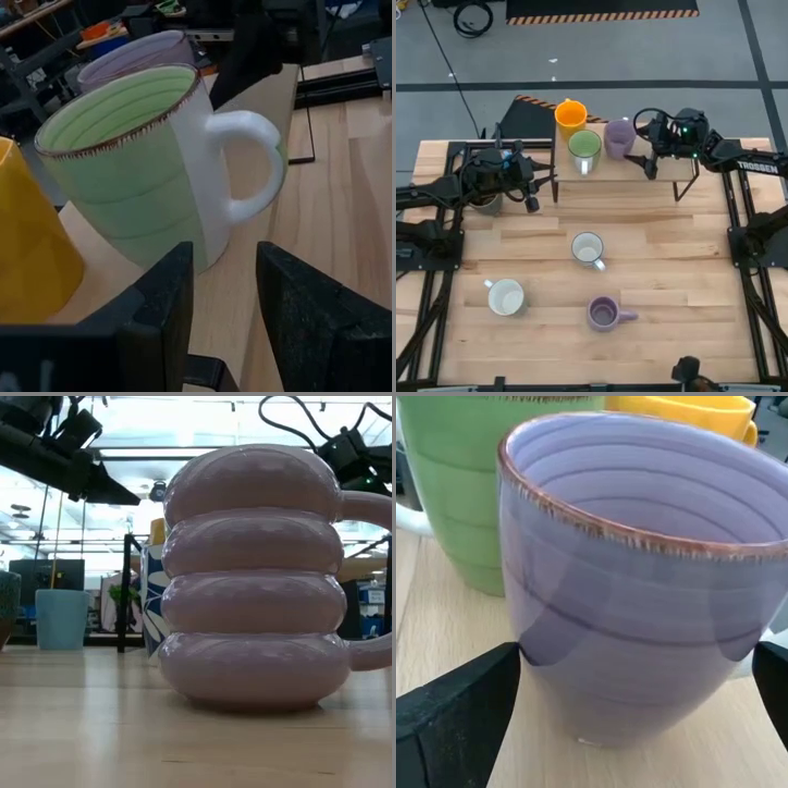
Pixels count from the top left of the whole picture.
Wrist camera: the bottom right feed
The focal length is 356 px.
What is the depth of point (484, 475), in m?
0.142
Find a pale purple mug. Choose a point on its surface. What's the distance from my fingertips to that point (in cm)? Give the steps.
Where the fingertips would meet: at (642, 654), depth ≈ 10.9 cm
Pale purple mug: at (660, 569), depth ≈ 6.6 cm
Ahead = object depth − fingertip depth = 6.6 − 10.9 = -4.3 cm
Right of the fingertips ≈ -0.1 cm
Down from the fingertips ≈ -2.3 cm
Straight-line distance = √(ahead² + right² + down²) = √((-4.3)² + (-0.1)² + (-2.3)²) = 4.9 cm
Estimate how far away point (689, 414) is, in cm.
18.7
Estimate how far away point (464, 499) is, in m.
0.149
